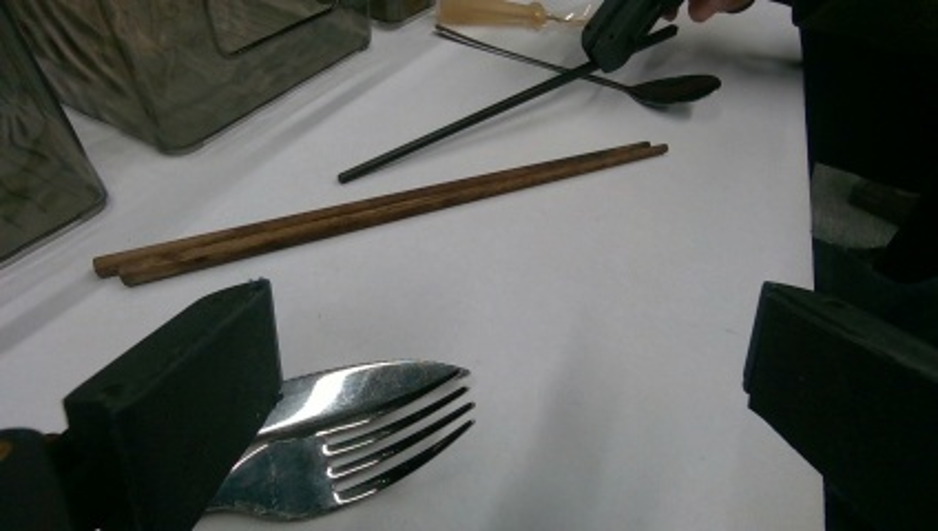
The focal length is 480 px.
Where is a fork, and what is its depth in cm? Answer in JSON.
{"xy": [355, 425], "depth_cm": 13.8}
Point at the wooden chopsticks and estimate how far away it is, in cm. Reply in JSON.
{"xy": [377, 206], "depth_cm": 19.5}
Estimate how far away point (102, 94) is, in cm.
19.9
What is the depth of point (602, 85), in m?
0.302
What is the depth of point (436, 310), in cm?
17.2
